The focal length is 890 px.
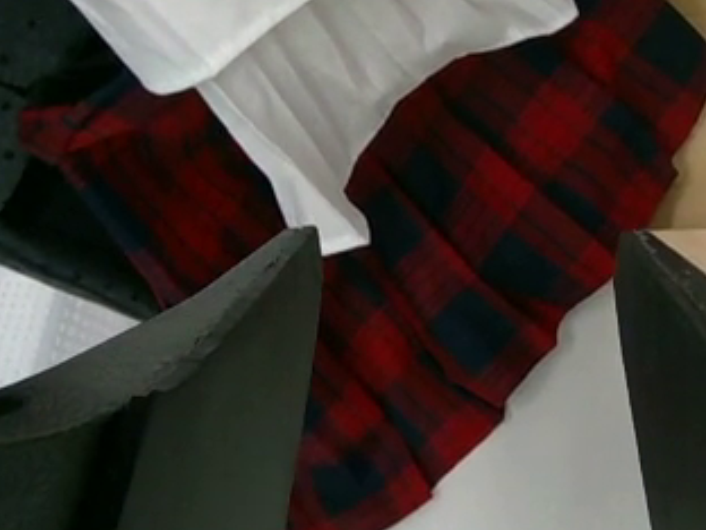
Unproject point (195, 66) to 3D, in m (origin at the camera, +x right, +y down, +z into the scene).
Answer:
(-0.055, -0.069, 0.314)

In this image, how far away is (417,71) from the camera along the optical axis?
0.394 meters

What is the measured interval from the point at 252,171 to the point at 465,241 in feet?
0.423

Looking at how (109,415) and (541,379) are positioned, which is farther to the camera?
(541,379)

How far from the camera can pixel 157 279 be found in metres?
0.451

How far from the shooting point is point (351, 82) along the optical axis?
1.236 feet

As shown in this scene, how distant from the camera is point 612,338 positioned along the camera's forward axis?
53.2 centimetres

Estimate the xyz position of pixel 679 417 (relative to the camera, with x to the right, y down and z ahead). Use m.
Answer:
(0.041, 0.019, 0.110)

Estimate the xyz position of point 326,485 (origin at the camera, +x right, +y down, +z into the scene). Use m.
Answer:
(-0.015, 0.136, 0.573)

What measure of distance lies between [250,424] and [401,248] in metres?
0.427

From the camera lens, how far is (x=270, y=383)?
11.9 centimetres

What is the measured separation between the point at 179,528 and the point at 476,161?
43.3 cm

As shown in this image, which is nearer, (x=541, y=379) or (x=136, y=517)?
(x=136, y=517)

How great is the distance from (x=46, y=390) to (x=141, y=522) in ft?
0.049

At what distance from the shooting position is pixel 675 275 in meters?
0.118

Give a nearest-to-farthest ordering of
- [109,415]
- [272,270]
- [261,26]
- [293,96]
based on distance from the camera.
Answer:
1. [109,415]
2. [272,270]
3. [261,26]
4. [293,96]

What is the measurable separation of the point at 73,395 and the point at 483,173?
1.437 ft

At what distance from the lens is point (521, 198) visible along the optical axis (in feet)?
1.606

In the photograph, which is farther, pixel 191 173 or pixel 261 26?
pixel 191 173

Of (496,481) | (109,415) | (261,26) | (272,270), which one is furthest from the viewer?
(496,481)

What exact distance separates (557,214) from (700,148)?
0.412ft

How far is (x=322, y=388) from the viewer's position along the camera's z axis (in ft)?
1.744

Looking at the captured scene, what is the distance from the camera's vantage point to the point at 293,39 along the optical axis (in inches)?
13.90
